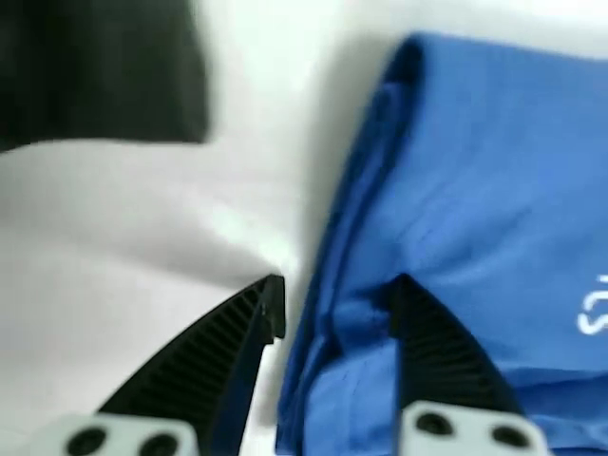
Seen from the camera, the spot at (x=534, y=410) lies at a depth of 143 millimeters.
Seen from the camera, the spot at (x=511, y=122) lies at a depth of 90 millimeters.
Seen from the camera, the spot at (x=74, y=286) lies at a depth of 107 millimeters.
Seen from the camera, the spot at (x=243, y=25) lies at a depth of 72 millimeters.
Seen from the camera, the spot at (x=72, y=237) lies at a depth of 97 millimeters.
Seen from the camera, the spot at (x=350, y=340) lies at a depth of 124 millimeters.
The spot at (x=191, y=300) lies at roughly 114 millimeters from the camera.
